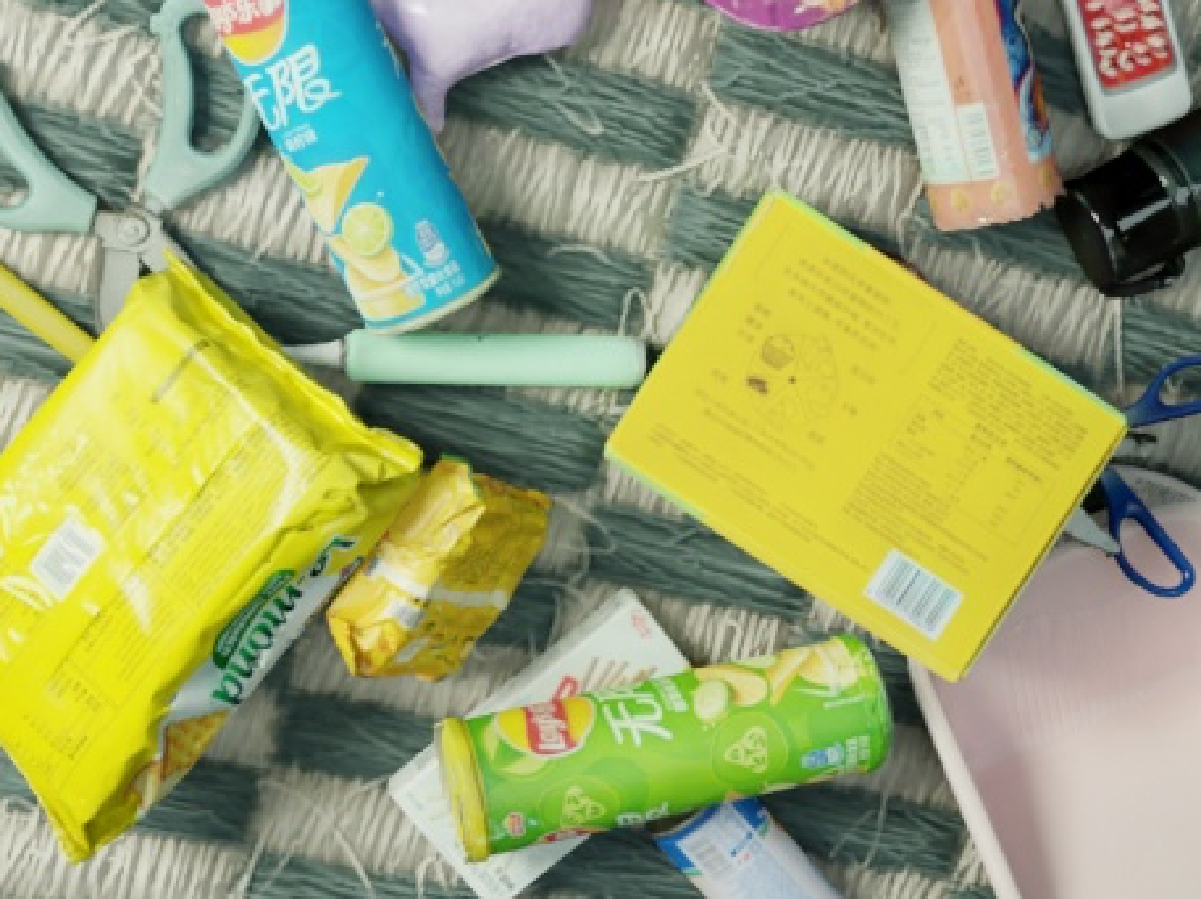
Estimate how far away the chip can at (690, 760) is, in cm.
118.5
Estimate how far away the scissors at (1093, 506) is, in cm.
122.8
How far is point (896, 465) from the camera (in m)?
1.15
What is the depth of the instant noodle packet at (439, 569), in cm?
113.8
